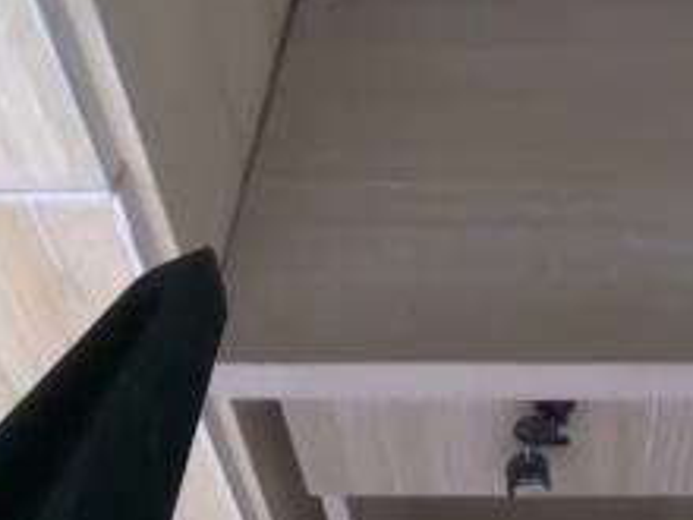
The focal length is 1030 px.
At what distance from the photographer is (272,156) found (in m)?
0.626

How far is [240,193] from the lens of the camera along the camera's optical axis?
0.605 metres

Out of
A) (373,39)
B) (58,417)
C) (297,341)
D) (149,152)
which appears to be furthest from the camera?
(373,39)

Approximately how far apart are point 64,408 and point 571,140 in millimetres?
530

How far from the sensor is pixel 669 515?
1000mm

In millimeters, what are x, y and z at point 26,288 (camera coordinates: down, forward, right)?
(15, 505, -143)

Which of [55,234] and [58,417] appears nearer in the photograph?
[58,417]

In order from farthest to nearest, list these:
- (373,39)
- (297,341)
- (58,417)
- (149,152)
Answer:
(373,39), (297,341), (149,152), (58,417)

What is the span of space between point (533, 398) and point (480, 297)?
0.060m

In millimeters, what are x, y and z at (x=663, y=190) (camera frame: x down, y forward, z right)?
(-39, 566, 180)

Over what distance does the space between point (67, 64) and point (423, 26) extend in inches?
13.20

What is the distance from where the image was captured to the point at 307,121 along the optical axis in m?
0.645

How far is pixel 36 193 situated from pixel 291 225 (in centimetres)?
16.0

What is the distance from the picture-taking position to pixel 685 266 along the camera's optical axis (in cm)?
52.5

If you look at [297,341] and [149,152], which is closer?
[149,152]

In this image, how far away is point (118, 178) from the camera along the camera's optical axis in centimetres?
45.5

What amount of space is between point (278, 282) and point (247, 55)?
0.463ft

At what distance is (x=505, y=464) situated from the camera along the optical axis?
1.831ft

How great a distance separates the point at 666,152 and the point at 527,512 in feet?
1.959

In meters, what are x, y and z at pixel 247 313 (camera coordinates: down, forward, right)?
(0.029, 0.545, -0.048)

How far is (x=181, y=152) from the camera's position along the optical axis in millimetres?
502

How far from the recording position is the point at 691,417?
1.732 feet
